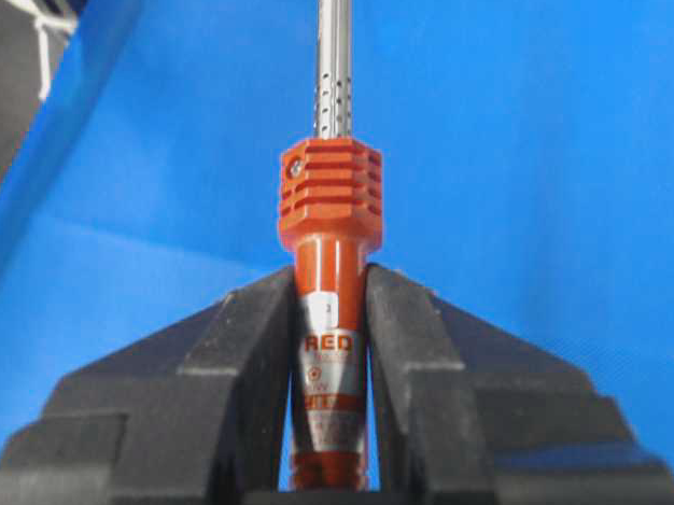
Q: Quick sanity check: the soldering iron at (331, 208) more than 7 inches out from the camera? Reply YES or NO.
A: NO
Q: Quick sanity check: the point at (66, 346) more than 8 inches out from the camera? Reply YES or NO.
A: YES
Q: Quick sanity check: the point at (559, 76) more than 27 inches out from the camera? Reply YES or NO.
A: NO
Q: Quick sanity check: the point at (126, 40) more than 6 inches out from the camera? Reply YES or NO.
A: YES
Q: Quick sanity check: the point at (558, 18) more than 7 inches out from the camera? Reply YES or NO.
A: YES
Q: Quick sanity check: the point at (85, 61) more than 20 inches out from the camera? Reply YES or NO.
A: NO
